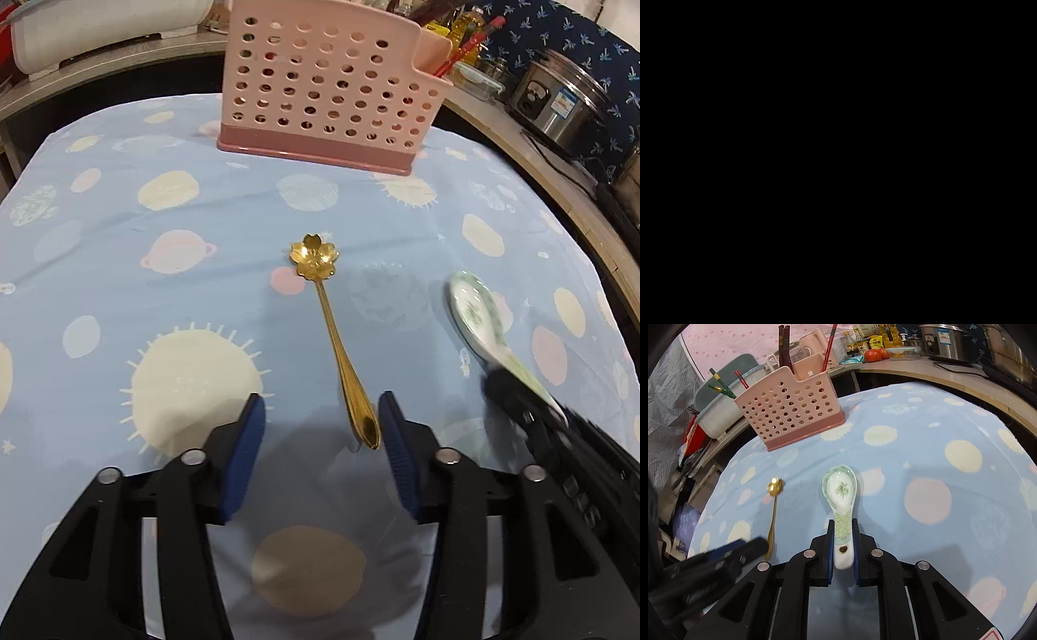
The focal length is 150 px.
- less depth (the surface at (788, 387) vs the pink perforated utensil basket at (789, 409)): the surface at (788, 387)
- the surface at (785, 534) compared to the surface at (943, 532), nearer: the surface at (943, 532)
- lens-to-surface at (942, 438) distance: 6 inches
- the surface at (879, 466) depth value: 7 inches
